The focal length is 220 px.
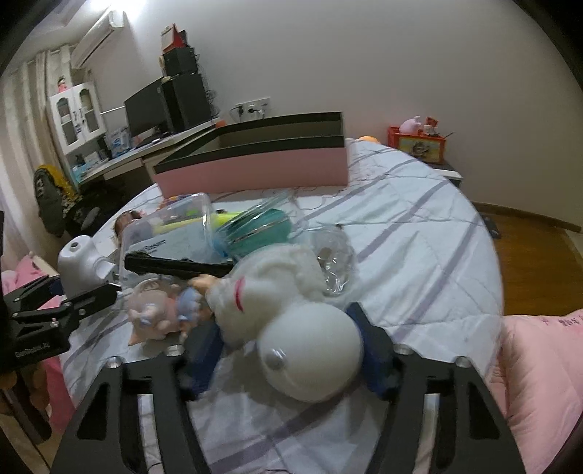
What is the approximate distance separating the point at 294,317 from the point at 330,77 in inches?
55.90

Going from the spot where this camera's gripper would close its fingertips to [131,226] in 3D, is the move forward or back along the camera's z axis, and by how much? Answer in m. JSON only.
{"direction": "forward", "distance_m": 0.028}

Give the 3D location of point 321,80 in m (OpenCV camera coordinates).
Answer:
(0.204, -1.003, 1.041)

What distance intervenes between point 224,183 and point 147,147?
1228mm

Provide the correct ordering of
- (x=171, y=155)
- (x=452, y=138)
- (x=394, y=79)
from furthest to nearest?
(x=452, y=138) > (x=394, y=79) > (x=171, y=155)

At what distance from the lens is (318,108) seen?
3.841 feet

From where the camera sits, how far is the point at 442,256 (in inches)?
5.33

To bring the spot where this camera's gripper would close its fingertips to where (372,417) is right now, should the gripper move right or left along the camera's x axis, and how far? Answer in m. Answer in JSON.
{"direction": "right", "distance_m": 0.037}

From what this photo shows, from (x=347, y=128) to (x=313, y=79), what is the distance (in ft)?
1.227

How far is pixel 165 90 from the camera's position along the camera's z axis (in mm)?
927

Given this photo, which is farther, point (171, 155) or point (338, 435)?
point (171, 155)

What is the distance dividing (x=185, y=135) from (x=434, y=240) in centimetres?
126.8

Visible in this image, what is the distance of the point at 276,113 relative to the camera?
125.1cm

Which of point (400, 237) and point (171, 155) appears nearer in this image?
point (400, 237)

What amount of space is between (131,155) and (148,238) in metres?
1.371

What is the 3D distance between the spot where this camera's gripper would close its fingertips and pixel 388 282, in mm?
65

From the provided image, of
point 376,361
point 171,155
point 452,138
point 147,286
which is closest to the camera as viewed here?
point 376,361

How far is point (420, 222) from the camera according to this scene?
0.168m

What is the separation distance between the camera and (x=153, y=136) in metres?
1.357

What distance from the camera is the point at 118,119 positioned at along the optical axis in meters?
1.450

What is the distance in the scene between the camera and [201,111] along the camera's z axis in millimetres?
1169

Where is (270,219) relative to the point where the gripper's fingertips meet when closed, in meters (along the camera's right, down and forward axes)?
(-0.012, -0.057, 0.017)

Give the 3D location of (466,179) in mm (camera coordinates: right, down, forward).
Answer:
(1264, -497, 1143)

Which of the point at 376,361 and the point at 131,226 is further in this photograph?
the point at 131,226

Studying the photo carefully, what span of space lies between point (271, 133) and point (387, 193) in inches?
12.25

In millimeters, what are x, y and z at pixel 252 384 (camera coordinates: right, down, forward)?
(-17, 66, 96)

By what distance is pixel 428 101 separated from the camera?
926 millimetres
